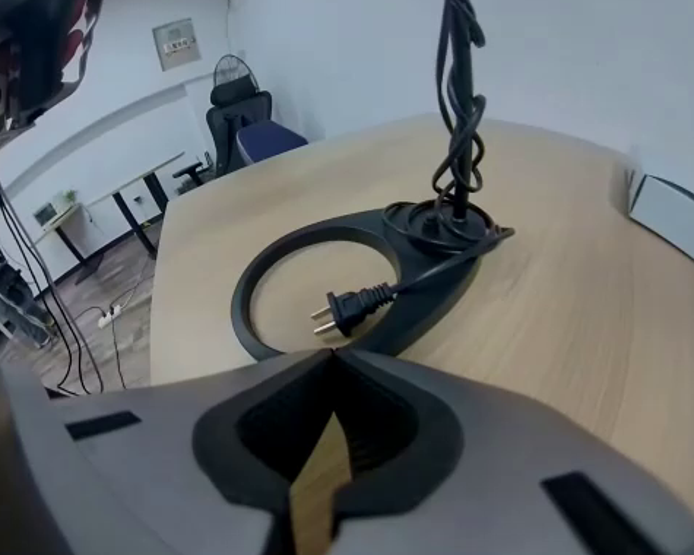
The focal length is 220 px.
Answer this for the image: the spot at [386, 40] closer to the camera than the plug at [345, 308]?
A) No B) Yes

A

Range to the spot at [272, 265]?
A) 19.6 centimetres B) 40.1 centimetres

A

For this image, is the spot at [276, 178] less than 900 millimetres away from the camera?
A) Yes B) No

A

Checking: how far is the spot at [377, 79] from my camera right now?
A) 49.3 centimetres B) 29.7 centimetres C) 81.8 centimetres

C

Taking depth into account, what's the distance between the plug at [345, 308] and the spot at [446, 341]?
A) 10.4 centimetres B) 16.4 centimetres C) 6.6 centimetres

C

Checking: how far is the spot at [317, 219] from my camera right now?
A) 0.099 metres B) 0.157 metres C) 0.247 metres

C

